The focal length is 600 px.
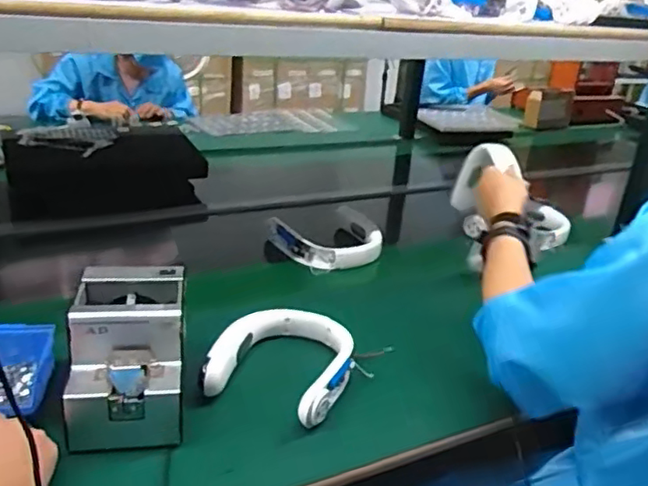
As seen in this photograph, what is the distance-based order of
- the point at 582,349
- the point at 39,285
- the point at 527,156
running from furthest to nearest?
the point at 527,156 > the point at 39,285 > the point at 582,349

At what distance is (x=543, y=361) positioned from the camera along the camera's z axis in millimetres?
714

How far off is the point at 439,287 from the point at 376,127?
1.156 meters

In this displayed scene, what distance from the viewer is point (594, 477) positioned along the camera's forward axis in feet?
2.356

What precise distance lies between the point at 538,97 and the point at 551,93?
0.077 meters

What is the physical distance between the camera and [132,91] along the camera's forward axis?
84.67 inches

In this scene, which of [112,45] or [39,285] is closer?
[112,45]

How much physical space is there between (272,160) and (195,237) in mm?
508

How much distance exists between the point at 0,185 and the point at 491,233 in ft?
4.088

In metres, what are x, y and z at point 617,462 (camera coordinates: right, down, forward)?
(0.339, 0.253, 0.695)

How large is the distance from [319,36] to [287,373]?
49.7 centimetres

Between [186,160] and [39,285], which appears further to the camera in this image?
[186,160]

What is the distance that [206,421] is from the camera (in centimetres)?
75.7

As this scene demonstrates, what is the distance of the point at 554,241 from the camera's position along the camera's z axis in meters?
1.372

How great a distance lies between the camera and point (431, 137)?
7.117ft

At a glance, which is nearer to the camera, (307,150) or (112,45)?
(112,45)

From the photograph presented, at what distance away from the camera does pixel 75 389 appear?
0.669 meters

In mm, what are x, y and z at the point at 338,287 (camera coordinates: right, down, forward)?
(27, 85, 1148)

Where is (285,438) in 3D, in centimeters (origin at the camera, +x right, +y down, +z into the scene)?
(-4.7, 23.9, 73.9)

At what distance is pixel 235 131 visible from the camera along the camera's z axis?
80.95 inches

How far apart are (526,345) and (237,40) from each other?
1.794ft

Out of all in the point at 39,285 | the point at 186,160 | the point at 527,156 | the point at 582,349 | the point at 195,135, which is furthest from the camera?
the point at 527,156

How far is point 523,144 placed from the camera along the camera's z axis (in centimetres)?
234.4
